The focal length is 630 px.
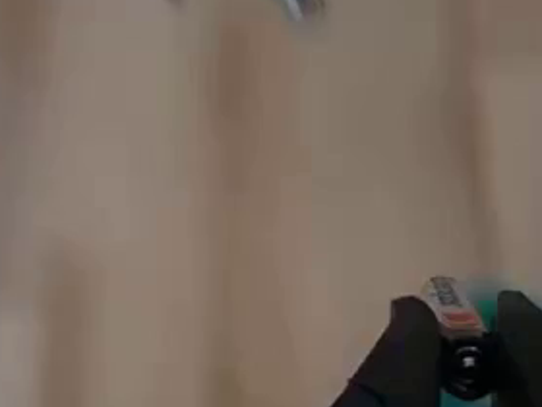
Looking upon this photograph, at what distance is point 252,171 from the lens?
0.331 meters

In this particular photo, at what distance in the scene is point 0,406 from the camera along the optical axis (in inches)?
12.96

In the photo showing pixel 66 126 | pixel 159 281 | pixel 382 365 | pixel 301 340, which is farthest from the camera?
pixel 66 126

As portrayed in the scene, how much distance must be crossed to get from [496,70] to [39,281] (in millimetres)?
259

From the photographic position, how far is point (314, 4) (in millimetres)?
352

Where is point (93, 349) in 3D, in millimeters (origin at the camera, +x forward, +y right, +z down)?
(324, -85, 72)

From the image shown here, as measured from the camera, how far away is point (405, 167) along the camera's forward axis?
0.308m

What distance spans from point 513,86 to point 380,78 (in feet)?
0.227

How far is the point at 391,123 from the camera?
1.042 feet

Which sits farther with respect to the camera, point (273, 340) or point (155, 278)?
point (155, 278)

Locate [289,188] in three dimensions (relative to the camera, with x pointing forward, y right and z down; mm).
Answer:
(322, 10, -7)

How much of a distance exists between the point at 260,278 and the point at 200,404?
65 millimetres

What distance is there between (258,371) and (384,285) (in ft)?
0.234

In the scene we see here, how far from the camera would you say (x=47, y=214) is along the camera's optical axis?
14.04 inches

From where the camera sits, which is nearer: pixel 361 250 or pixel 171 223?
pixel 361 250

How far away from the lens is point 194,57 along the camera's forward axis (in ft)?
1.191

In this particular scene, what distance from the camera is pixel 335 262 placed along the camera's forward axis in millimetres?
303

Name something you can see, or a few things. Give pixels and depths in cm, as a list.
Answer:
- small dark cylindrical battery (461, 357): 8.3 cm
